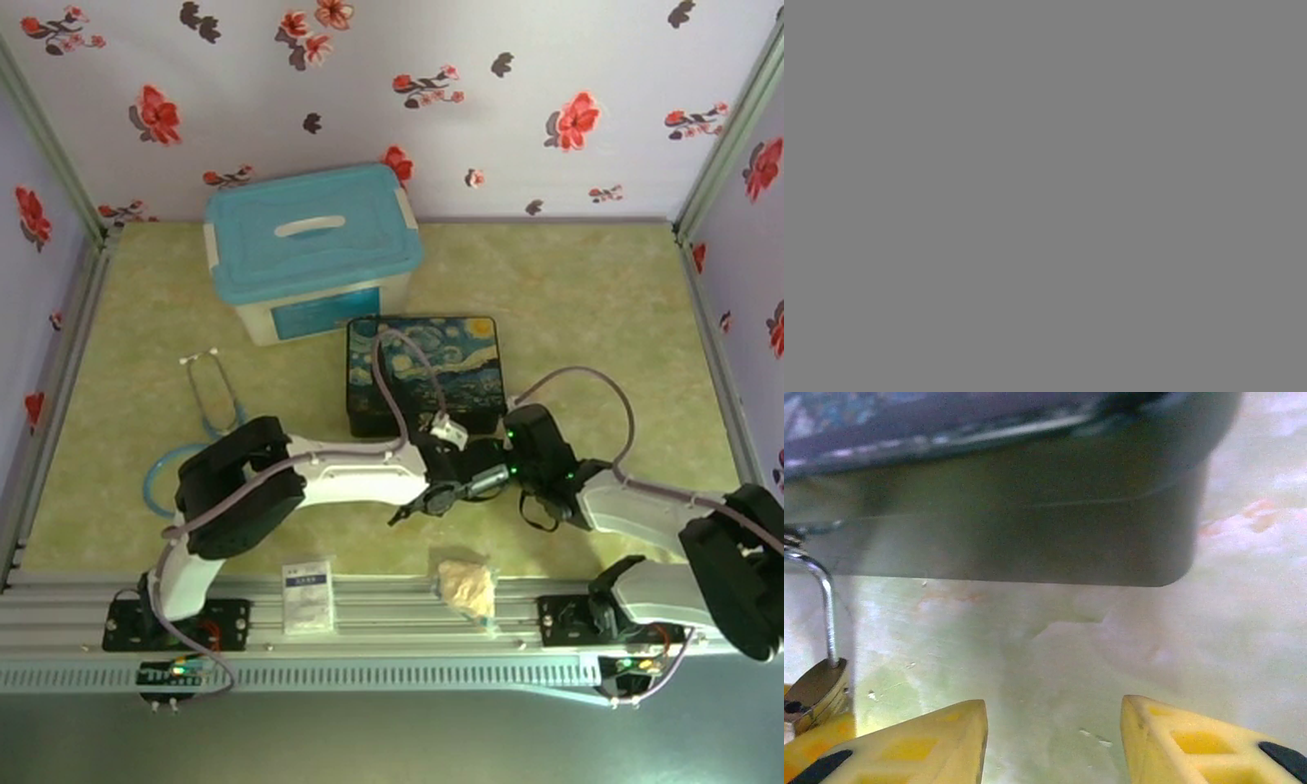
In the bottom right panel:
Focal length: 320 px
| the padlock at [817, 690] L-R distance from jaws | 9.0 centimetres left |
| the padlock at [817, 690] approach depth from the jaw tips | 2.4 centimetres |
